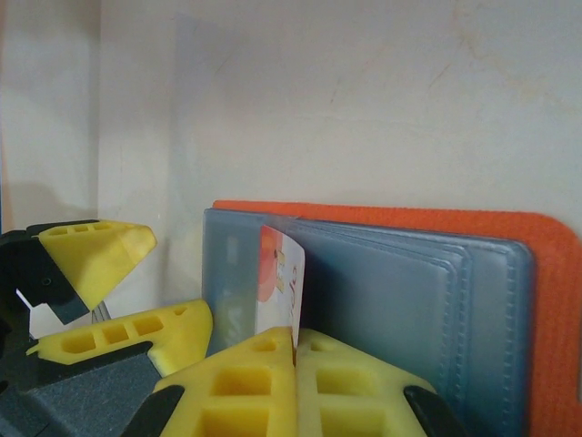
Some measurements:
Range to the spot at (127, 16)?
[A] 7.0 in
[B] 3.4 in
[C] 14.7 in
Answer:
[C] 14.7 in
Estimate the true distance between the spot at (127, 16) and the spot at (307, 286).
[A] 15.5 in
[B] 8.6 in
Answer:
[A] 15.5 in
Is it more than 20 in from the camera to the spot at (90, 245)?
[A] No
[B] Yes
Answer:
[A] No
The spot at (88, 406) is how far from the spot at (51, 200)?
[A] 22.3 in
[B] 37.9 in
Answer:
[A] 22.3 in
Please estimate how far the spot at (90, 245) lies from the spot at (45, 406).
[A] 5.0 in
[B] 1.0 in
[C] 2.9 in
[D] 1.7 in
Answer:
[A] 5.0 in
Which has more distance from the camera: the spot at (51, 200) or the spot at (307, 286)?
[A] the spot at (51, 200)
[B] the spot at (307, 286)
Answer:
[A] the spot at (51, 200)
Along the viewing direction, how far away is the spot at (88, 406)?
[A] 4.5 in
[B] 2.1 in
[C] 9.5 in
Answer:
[A] 4.5 in
